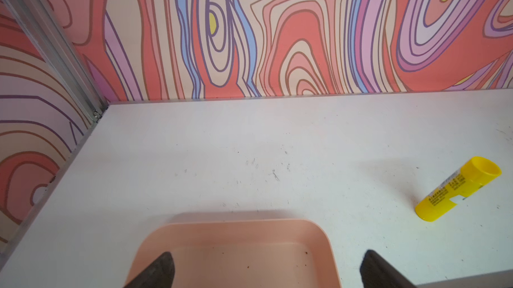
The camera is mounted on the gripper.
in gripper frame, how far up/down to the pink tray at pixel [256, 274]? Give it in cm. Down: 11.0cm
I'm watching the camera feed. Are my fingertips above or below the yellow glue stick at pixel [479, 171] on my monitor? Below
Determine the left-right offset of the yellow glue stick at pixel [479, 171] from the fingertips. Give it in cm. Right: 22.0cm
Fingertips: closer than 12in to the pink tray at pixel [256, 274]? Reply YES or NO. YES
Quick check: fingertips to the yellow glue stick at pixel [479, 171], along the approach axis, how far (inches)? 4.0in
